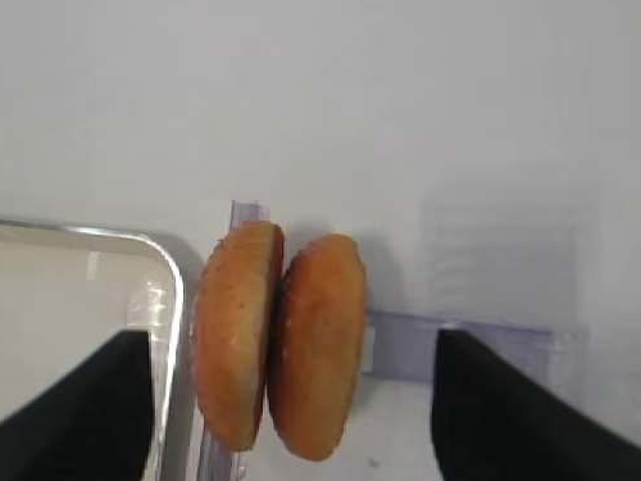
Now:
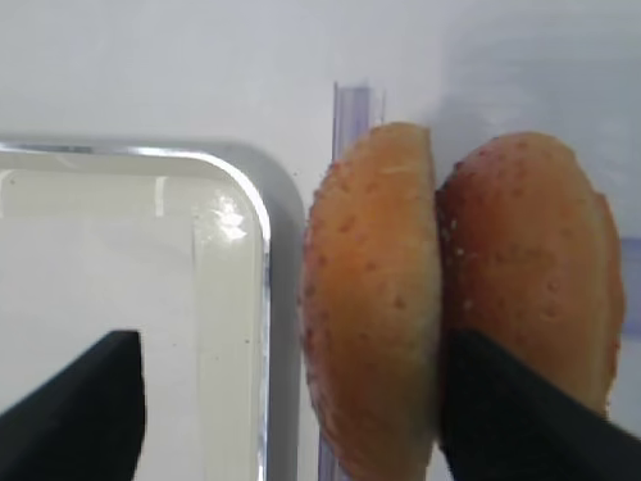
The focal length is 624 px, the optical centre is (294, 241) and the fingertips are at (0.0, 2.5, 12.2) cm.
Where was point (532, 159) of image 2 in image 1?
[329, 245]
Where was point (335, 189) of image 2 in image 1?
[218, 249]
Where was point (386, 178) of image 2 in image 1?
[247, 245]
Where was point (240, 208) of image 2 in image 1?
[164, 280]
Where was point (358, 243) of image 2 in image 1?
[225, 276]
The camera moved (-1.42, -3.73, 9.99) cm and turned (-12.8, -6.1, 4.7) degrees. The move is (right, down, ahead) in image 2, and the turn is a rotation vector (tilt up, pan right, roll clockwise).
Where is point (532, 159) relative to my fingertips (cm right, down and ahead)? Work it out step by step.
Same point in image 1: (329, 245)
Lens distortion: small
Without the rotation = (329, 245) rotated by (12.8, 6.1, -4.7) degrees = (393, 97)
Disparity in x = 393 − 532 = -139 px
Pixels from centre = 393 − 294 = 99 px
Depth = (focal length × move right − pixels from centre × move ahead) / disparity = (624 × (-1.42) − 99 × 9.99) / (-139) = (-886.08 − 989.01) / (-139) = -1875.09 / (-139) = 13.5 cm
Right of the camera = (x − centre x) × depth / focal length = (532 − 294) × 13.5 / 624 = 5.1 cm
Down from the camera = (y − centre y) × depth / focal length = (159 − 241) × 13.5 / 624 = -1.8 cm
From the fingertips = (right, down, depth) − fingertips = (5.1, -1.8, 13.5) − (0.0, 2.5, 12.2) = (5.1, -4.3, 1.3) cm
Between the fingers? no
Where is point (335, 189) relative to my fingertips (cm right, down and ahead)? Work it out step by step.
Same point in image 1: (218, 249)
Lens distortion: small
Without the rotation = (218, 249) rotated by (12.8, 6.1, -4.7) degrees = (279, 112)
Disparity in y = 112 − 189 = -77 px
Pixels from centre = 112 − 241 = -129 px
Depth = (focal length × move down − pixels from centre × move ahead) / disparity = (624 × (-3.73) − (-129) × 9.99) / (-77) = (-2327.52 − (-1288.71)) / (-77) = -1038.81 / (-77) = 13.5 cm
Right of the camera = (x − centre x) × depth / focal length = (335 − 294) × 13.5 / 624 = 0.9 cm
Down from the camera = (y − centre y) × depth / focal length = (189 − 241) × 13.5 / 624 = -1.1 cm
From the fingertips = (right, down, depth) − fingertips = (0.9, -1.1, 13.5) − (0.0, 2.5, 12.2) = (0.9, -3.6, 1.3) cm
Between the fingers? no
